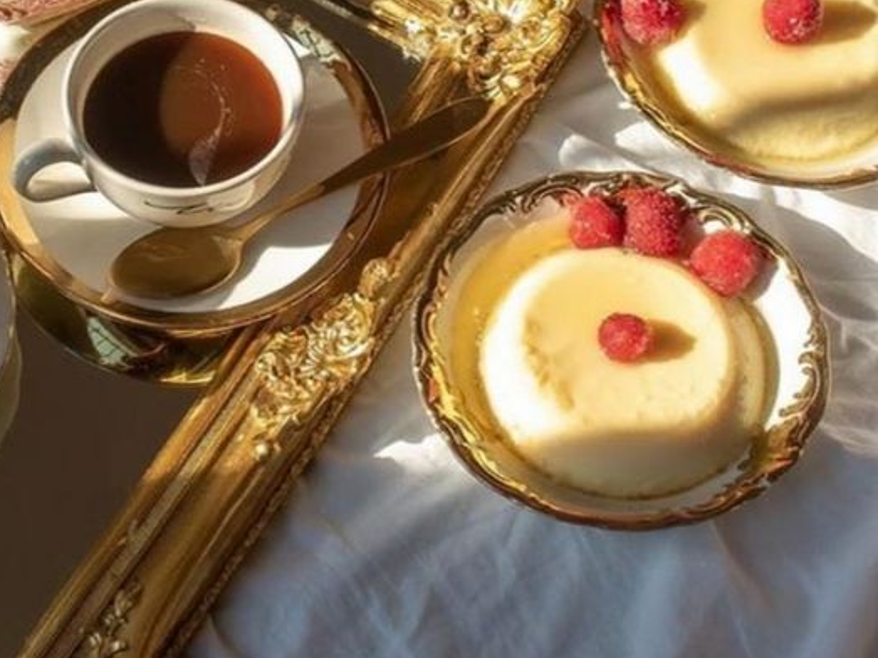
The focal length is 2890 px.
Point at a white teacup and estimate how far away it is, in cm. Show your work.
Pixel: (130, 187)
Endpoints: (22, 197), (287, 39)
Size in the image = √((287 − 22)² + (197 − 39)²) = 309 px
Actual size ≈ 11.3 cm
Depth = focal length × actual size ÷ size in the image = 2890 × 11.3 ÷ 309 = 105.7 cm
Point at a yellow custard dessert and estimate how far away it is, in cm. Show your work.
Pixel: (598, 391)
Endpoints: (457, 291), (752, 432)
Size in the image = √((752 − 457)² + (432 − 291)²) = 327 px
Actual size ≈ 12.1 cm
Depth = focal length × actual size ÷ size in the image = 2890 × 12.1 ÷ 327 = 106.9 cm
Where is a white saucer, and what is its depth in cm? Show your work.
Pixel: (267, 259)
Endpoints: (12, 239), (381, 135)
Size in the image = √((381 − 12)² + (239 − 135)²) = 383 px
Actual size ≈ 14.2 cm
Depth = focal length × actual size ÷ size in the image = 2890 × 14.2 ÷ 383 = 107.1 cm
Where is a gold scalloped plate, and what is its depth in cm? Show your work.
Pixel: (590, 507)
Endpoints: (415, 346), (825, 390)
Size in the image = √((825 − 415)² + (390 − 346)²) = 412 px
Actual size ≈ 15.1 cm
Depth = focal length × actual size ÷ size in the image = 2890 × 15.1 ÷ 412 = 105.9 cm
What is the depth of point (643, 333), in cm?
105.3
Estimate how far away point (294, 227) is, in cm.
107.3
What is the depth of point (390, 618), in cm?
104.7
